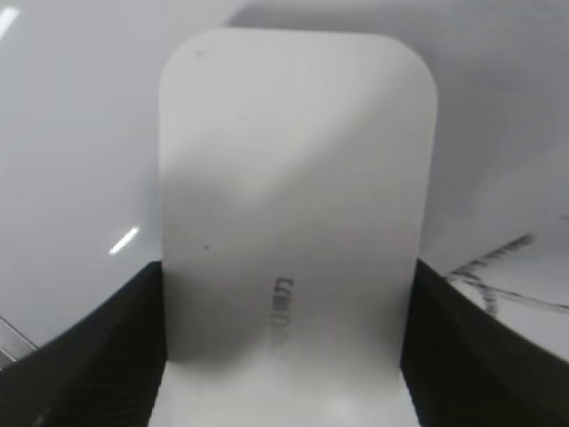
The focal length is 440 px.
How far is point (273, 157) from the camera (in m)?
0.096
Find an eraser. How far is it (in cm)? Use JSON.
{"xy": [293, 205], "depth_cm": 9.8}
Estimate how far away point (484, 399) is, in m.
0.073
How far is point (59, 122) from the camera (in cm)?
13.8
